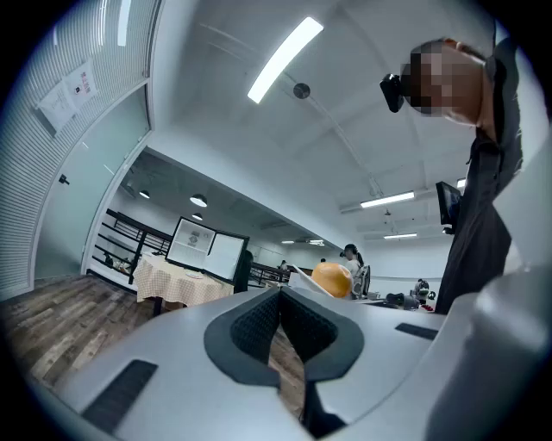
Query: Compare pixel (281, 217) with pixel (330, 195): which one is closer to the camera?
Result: pixel (281, 217)
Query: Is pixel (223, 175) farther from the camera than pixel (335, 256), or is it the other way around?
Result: pixel (335, 256)
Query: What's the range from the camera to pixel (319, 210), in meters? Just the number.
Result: 3.88
